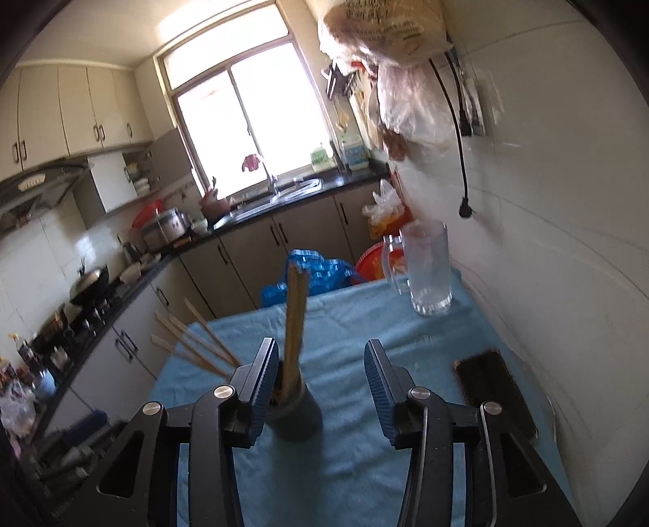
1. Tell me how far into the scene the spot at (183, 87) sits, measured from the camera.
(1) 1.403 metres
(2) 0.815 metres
1
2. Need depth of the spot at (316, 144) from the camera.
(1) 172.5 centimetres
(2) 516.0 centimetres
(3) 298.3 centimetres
1
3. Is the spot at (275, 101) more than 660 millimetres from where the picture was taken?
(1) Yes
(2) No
1
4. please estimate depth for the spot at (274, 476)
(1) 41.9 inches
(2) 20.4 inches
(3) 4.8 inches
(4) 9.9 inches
4
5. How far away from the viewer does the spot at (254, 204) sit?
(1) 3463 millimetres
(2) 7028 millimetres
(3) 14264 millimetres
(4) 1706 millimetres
4
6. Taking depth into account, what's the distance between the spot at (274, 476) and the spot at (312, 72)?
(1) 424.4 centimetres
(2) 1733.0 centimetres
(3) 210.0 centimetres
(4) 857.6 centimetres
3
